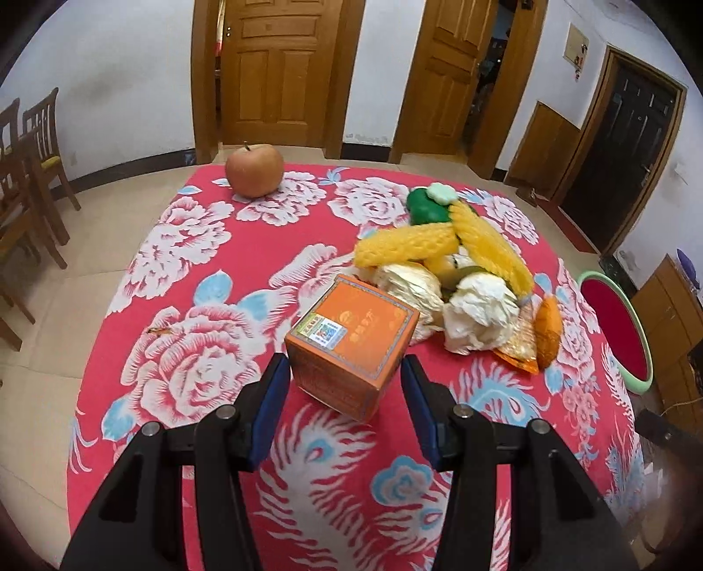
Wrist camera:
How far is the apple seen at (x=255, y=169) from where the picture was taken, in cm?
About 26.0 cm
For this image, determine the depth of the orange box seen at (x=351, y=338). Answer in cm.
About 10.7 cm
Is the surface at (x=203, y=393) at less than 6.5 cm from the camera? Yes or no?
No
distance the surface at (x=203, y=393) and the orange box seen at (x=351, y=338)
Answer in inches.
About 4.4 in
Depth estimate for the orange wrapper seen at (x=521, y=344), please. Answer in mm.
About 188 mm
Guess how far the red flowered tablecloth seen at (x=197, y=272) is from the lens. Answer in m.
About 0.211 m
